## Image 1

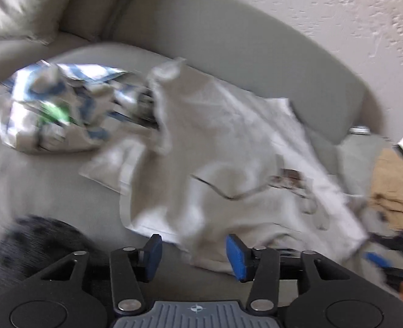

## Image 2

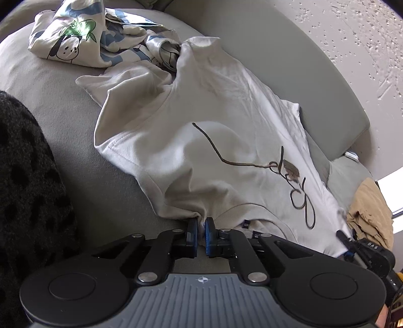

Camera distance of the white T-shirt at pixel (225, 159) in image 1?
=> 16.1 in, roughly.
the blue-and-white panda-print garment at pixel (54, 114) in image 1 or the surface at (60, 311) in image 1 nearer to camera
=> Should be the surface at (60, 311) in image 1.
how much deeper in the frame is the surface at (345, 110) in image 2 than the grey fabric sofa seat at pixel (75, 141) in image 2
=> Close to 14.7 in.
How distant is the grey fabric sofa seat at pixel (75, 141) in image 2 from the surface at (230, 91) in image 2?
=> My estimate is 13.3 in.
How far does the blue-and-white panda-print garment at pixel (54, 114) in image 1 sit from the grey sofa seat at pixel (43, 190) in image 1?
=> 4.1 in
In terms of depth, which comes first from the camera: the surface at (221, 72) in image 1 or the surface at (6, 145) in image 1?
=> Closer: the surface at (6, 145) in image 1
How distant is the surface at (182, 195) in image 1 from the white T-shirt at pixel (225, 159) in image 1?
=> roughly 5.3 in
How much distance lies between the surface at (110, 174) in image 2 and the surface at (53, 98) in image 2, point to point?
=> Around 4.5 in, point to point.
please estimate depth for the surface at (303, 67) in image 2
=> I'd estimate 19.9 in.
